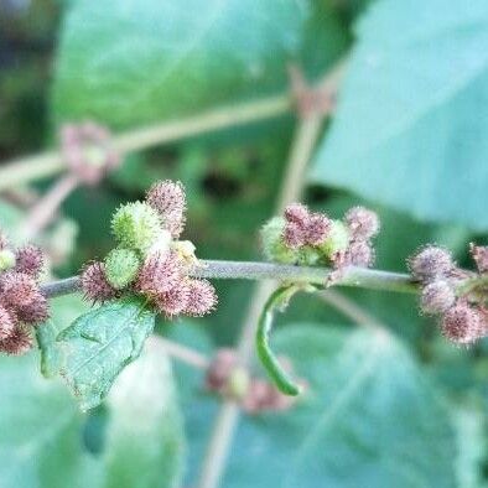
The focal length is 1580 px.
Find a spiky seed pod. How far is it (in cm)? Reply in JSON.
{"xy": [169, 204], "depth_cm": 15.6}
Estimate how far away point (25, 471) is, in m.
0.224
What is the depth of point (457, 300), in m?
0.161
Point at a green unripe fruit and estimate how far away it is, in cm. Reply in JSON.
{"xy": [136, 226], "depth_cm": 15.4}
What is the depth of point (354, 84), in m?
0.231
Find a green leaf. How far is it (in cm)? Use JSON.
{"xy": [103, 347], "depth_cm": 15.1}
